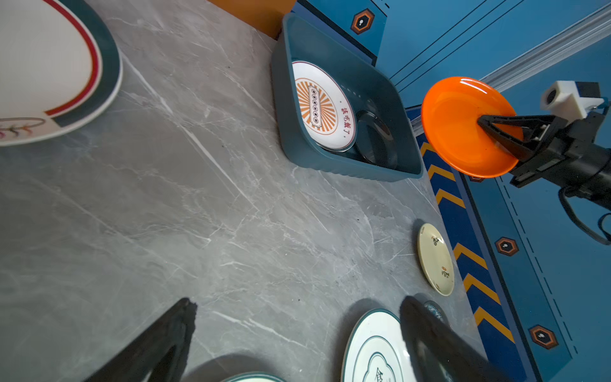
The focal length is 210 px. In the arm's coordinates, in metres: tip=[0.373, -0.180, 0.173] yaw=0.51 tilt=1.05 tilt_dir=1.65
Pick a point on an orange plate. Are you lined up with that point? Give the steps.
Orange plate: pixel (459, 98)
Going straight down, the gripper lands at: (198, 303)
Offset right in the picture ~ 0.280 m
Offset up in the picture ~ 0.256 m
Picture right, in the arm's axes = (cos(yaw), sin(yaw)) = (cos(0.51), sin(0.51)) = (0.873, 0.488)
Picture up, in the arm's axes = (-sin(yaw), cos(yaw)) = (-0.488, 0.873)
Move = offset right * picture right + offset up * picture up = 0.280 * (0.873, 0.488) + 0.256 * (-0.488, 0.873) = (0.120, 0.360) m
Target = tip + move = (0.373, -0.180) + (0.120, 0.360) = (0.493, 0.180) m
Length of the move = sqrt(0.120**2 + 0.360**2) = 0.379 m
Lined up (within 0.02 m)? 0.379 >= 0.02, so no
